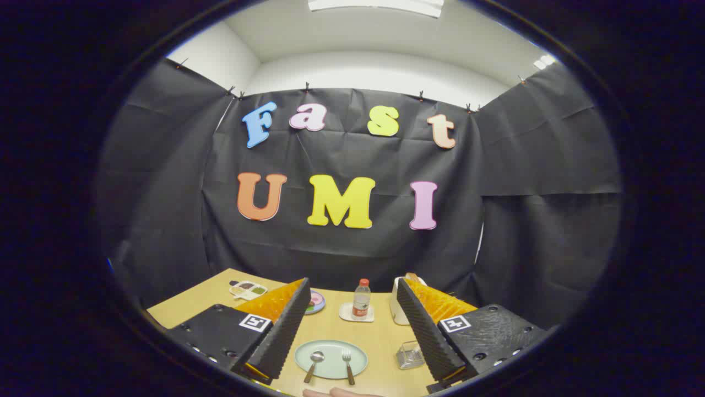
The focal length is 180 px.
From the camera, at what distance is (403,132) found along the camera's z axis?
38.09 inches

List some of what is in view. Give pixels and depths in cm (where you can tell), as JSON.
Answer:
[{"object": "tray", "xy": [248, 289], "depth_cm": 59.6}, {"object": "small plate", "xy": [316, 301], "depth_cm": 62.9}, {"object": "wire cutlery holder", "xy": [408, 354]}]

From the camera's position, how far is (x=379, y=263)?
2.924 feet

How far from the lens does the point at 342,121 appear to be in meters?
0.954

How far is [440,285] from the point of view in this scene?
34.40 inches

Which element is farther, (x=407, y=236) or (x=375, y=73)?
(x=375, y=73)

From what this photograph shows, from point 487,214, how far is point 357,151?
88.7cm

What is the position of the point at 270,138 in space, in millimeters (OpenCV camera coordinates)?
(-529, -448, 918)

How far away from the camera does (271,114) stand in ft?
3.058

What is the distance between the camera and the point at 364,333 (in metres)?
0.447

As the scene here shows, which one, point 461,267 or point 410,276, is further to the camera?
point 461,267

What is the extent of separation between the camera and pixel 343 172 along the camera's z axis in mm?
927

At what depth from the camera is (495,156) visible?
80.6 cm

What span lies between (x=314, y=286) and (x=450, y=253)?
2.659 feet

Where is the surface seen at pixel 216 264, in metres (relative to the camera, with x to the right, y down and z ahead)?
(-0.931, 0.467, 0.806)

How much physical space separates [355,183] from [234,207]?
2.377 ft

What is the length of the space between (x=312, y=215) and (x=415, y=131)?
829mm
